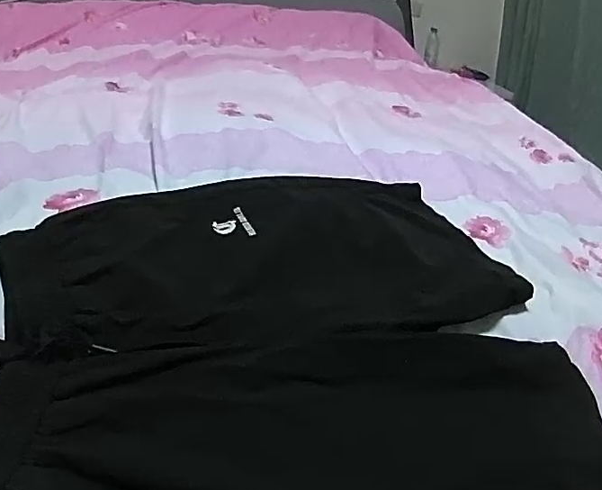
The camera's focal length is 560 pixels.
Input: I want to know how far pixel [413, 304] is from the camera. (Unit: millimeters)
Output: About 509 mm.
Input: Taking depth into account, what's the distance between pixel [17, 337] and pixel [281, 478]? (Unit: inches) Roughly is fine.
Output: About 10 in.
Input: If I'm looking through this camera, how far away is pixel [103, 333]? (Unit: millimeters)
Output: About 428 mm.
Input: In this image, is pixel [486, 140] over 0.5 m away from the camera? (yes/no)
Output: Yes.
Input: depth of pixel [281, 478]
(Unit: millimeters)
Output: About 334 mm.
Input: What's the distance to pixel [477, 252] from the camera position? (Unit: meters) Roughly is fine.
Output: About 0.62 m.
